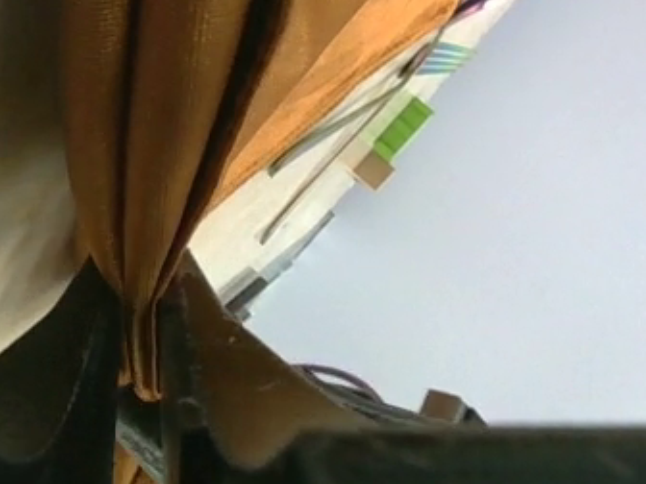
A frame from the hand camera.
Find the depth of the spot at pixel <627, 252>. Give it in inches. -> about 33.7 inches
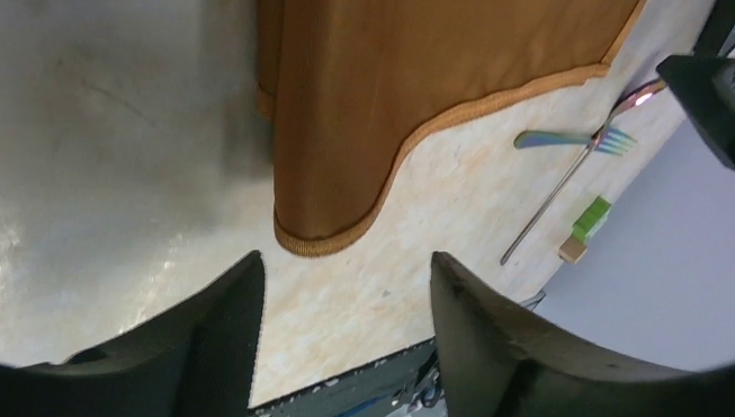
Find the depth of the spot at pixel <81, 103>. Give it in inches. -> about 3.9 inches
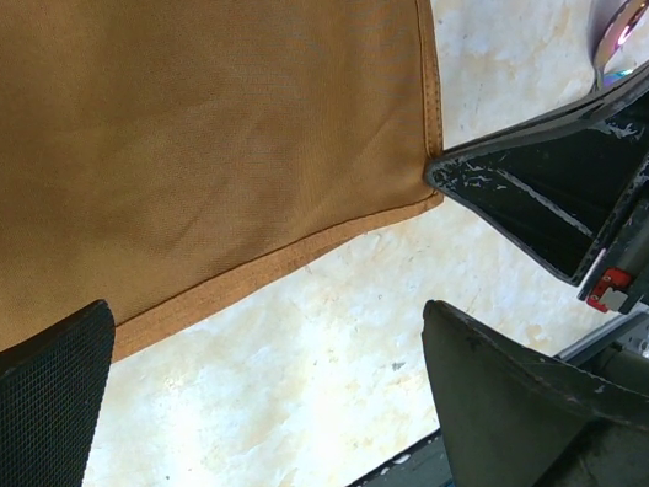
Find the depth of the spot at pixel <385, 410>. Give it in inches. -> about 13.6 inches
